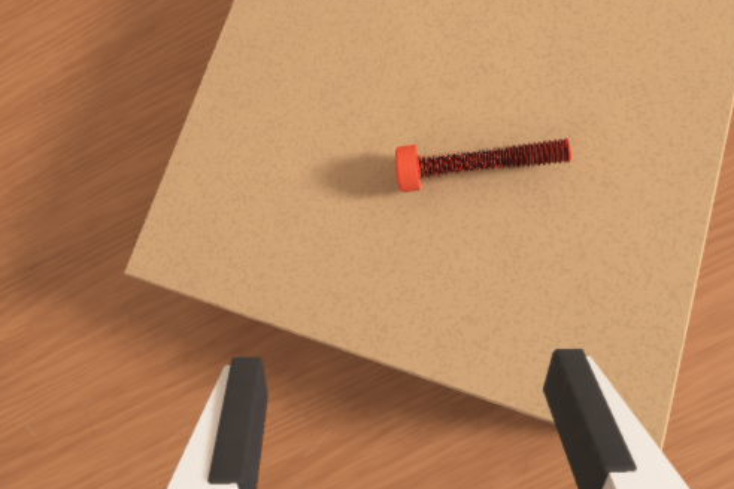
The box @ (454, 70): nearer than 10 centimeters to the end effector's fingertips? (Y/N)
N
left or right for point (64, 222)
Compared with the jaws, point (64, 222) is off to the left.
What's the approach-axis offset to the bolt from the fingertips?
The bolt lies ahead of the gripper tips, along the gripper axis, by 8.9 centimeters.
In this image, how far are the gripper's fingertips from point (33, 114)?
From the fingertips, the distance to point (33, 114) comes to 29.0 centimeters.
left or right of the jaws: the bolt
Measured against the claw, the bolt lies right.
How far forward is point (64, 222), measured from the fingertips along where the gripper points?
Along the tool axis, point (64, 222) sits beyond the tool tip by 17.0 centimeters.
